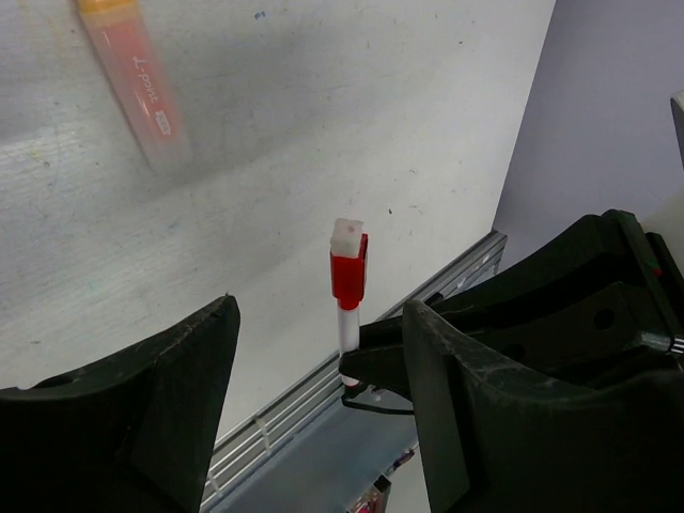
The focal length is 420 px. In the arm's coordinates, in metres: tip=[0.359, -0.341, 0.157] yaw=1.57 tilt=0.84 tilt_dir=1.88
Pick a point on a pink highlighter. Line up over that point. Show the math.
Pink highlighter: at (114, 24)
Going straight down, the gripper lands at: (136, 183)
Error right in the image ≈ 0.006 m (measured in the arm's xy plane; from this camera angle, the point appears left of the landing spot)
Error up in the image ≈ 0.078 m
Image right, in the arm's axes = (cos(yaw), sin(yaw)) = (cos(1.57), sin(1.57)) = (0.001, 1.000)
Image up, in the arm's axes = (-sin(yaw), cos(yaw)) = (-1.000, 0.001)
Move = error right × image right + error up × image up = 0.006 × (0.001, 1.000) + 0.078 × (-1.000, 0.001) = (-0.078, 0.006) m
Goal = tip + move = (0.359, -0.341) + (-0.078, 0.006) = (0.281, -0.335) m
Distance to move = √((-0.078)² + 0.006²) = 0.078 m
Lined up already (within 0.02 m)? 0.078 ≥ 0.02, so no
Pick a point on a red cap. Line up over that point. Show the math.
Red cap: at (347, 271)
Going straight down, the gripper lands at: (136, 183)
Error right in the image ≈ 0.011 m
Error up in the image ≈ 0.012 m (measured in the arm's xy plane; from this camera angle, the point appears below the landing spot)
Image right, in the arm's axes = (cos(yaw), sin(yaw)) = (cos(1.57), sin(1.57)) = (0.001, 1.000)
Image up, in the arm's axes = (-sin(yaw), cos(yaw)) = (-1.000, 0.001)
Move = error right × image right + error up × image up = 0.011 × (0.001, 1.000) + 0.012 × (-1.000, 0.001) = (-0.012, 0.011) m
Goal = tip + move = (0.359, -0.341) + (-0.012, 0.011) = (0.347, -0.330) m
Distance to move = √((-0.012)² + 0.011²) = 0.016 m
Lined up already (within 0.02 m)? 0.016 < 0.02, so yes
